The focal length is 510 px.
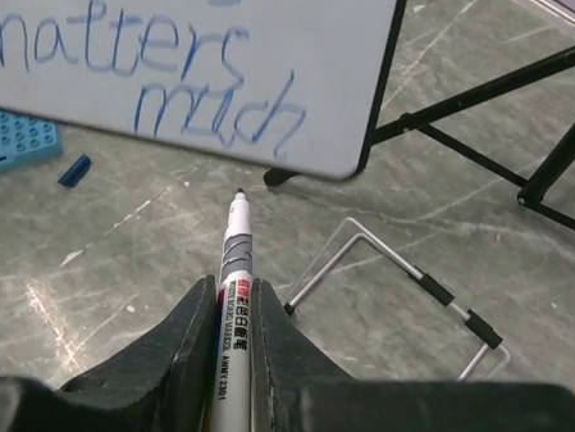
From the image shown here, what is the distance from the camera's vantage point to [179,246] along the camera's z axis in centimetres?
49.8

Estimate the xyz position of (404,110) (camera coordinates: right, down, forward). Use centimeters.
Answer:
(12.7, -11.5, 56.4)

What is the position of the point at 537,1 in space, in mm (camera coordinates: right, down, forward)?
(300, -257, 631)

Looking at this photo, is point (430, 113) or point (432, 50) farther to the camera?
point (432, 50)

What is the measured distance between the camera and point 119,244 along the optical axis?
0.50m

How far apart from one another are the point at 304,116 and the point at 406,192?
0.745 feet

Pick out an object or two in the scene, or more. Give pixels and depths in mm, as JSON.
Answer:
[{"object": "marker", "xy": [232, 298], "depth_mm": 136}]

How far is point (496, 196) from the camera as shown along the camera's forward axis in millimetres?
515

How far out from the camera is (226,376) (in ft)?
0.36

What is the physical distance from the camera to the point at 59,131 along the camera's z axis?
557 millimetres

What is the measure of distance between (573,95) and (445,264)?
0.25 metres

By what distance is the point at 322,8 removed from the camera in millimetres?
283

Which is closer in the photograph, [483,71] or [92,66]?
[92,66]

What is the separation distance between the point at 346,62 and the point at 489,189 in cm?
28.4

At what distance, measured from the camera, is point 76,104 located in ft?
1.17

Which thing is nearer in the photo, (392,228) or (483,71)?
(392,228)

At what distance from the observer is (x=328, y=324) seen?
0.46 metres

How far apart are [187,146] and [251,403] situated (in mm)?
277
